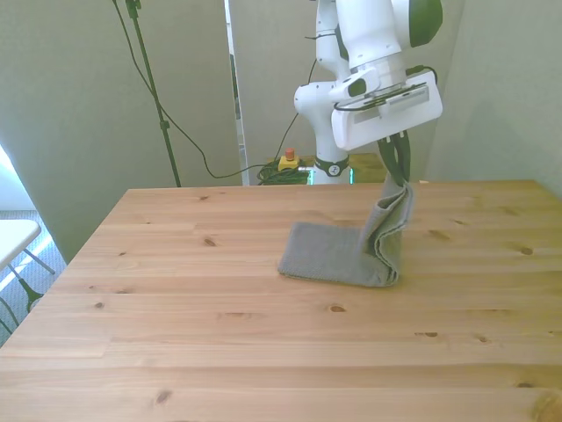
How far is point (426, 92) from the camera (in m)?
0.603
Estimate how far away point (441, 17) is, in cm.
59.1
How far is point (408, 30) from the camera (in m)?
0.595
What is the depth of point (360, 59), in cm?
55.5
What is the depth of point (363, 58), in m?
0.551
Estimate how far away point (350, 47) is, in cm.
56.4
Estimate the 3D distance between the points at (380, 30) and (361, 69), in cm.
6.1
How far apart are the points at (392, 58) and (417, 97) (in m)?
0.093
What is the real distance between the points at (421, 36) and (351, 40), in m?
0.144
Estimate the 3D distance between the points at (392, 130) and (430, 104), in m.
0.084
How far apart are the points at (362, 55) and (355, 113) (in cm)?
8.9
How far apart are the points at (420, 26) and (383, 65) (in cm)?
12.2
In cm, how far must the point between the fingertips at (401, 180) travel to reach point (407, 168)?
2.7
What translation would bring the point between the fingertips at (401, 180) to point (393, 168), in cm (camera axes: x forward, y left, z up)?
-2.0, 2.1, 2.1
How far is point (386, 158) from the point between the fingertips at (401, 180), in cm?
5.3
